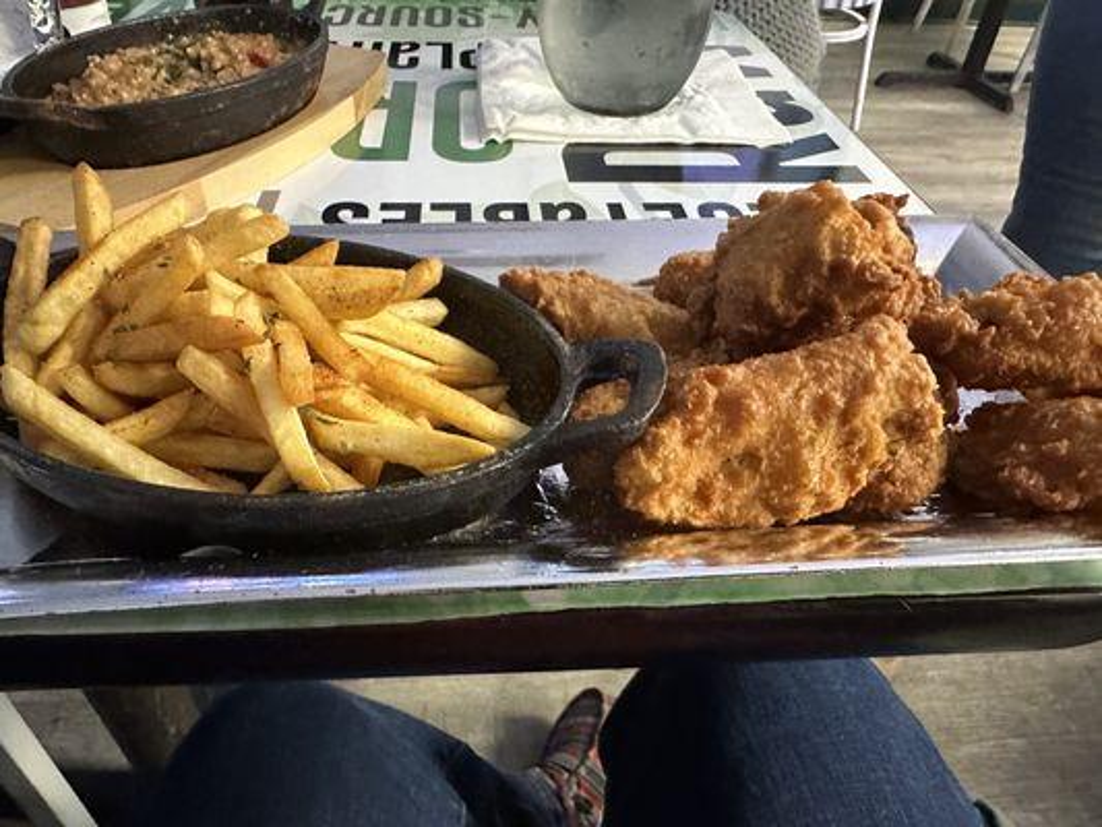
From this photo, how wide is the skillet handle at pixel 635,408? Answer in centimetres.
3 centimetres
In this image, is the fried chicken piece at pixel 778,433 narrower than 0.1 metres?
yep
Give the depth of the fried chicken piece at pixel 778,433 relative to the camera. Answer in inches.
19 inches
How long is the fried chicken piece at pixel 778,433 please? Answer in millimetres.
102 millimetres
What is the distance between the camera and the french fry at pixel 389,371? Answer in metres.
0.47 metres
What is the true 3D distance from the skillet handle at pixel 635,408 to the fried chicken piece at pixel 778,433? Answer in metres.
0.05 metres
